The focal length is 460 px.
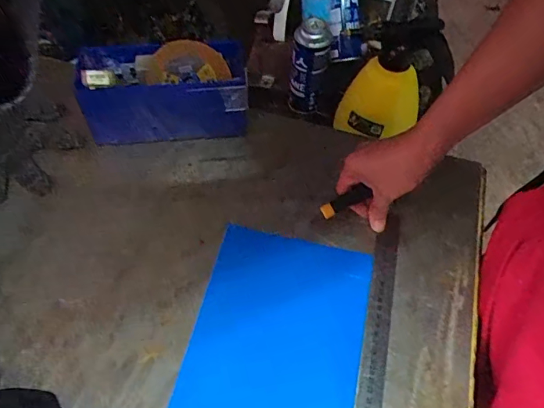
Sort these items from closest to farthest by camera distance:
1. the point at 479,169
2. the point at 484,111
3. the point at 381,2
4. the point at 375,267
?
1. the point at 484,111
2. the point at 375,267
3. the point at 479,169
4. the point at 381,2

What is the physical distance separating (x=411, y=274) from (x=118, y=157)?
1.364 feet

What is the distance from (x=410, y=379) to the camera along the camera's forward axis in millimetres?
475

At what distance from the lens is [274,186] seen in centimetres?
60.0

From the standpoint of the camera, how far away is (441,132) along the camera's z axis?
0.481m

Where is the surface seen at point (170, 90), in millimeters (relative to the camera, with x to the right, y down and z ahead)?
(-124, -138, 562)

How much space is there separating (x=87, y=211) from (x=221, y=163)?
7.12 inches

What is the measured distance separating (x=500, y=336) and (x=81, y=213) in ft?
1.627

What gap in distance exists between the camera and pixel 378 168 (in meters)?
0.518

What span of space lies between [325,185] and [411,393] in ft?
0.860

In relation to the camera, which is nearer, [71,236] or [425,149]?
[425,149]

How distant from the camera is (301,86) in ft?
2.812

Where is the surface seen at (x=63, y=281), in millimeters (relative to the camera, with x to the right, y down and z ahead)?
(-236, 87, 522)

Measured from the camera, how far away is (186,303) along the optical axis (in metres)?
0.508

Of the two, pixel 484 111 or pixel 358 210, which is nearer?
pixel 484 111

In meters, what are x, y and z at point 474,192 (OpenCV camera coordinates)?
(0.262, -0.015, 0.596)

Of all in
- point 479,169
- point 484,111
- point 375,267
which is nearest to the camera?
point 484,111

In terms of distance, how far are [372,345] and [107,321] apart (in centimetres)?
28.6

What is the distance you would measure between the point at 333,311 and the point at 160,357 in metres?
0.196

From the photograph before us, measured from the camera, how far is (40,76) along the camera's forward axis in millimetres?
638

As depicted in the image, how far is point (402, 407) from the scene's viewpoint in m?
0.459

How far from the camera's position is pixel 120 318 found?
49.8 centimetres
